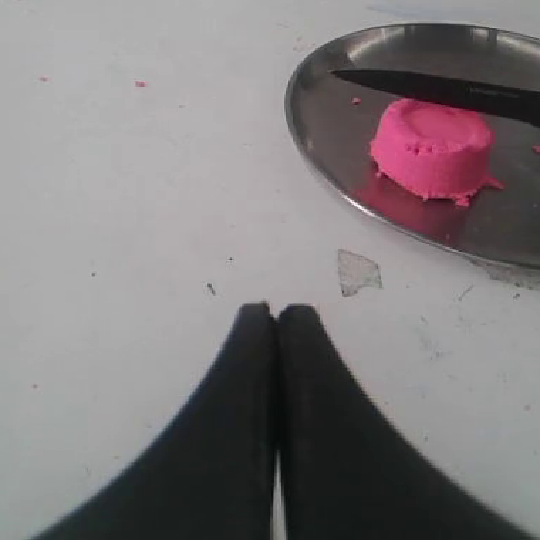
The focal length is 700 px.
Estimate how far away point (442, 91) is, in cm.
38.1
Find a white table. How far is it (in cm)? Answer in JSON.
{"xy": [100, 243], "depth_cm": 34.9}
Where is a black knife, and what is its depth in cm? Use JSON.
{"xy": [455, 91], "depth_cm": 37.8}
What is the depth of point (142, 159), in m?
0.403
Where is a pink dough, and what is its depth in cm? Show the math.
Location: (434, 148)
Edge pixels: (371, 140), (488, 164)
Apparent size = √((488 − 371)² + (164 − 140)²) = 119 px
Physical size ≈ 6.6 cm
Depth = focal length × physical size / apparent size = 700 × 6.6 / 119 = 38.8 cm
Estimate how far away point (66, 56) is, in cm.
48.9
